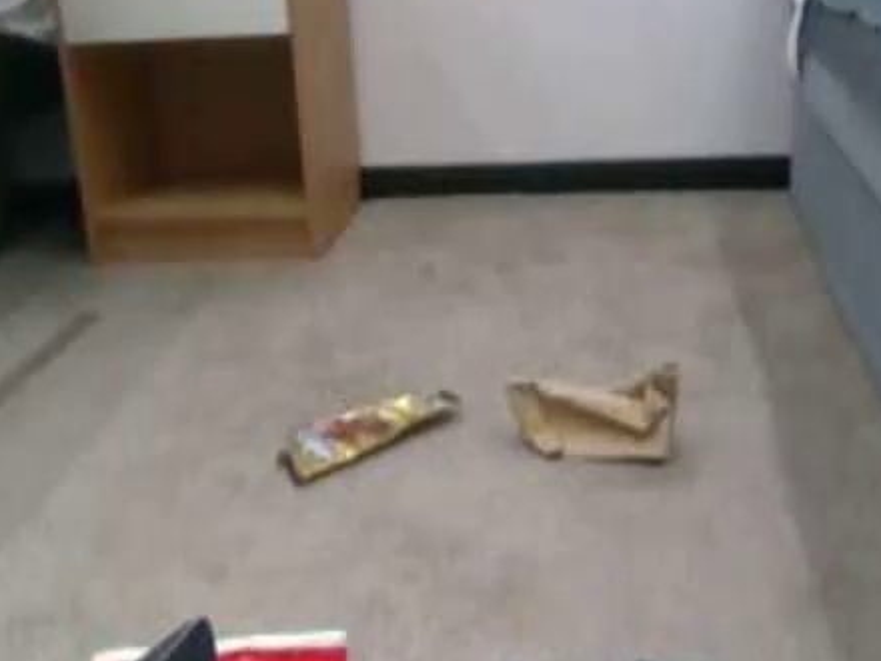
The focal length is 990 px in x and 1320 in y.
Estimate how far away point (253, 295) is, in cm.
146.8
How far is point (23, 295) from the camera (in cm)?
150.0
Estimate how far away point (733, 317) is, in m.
1.318
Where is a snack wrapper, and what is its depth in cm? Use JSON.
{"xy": [329, 445], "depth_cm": 104.0}
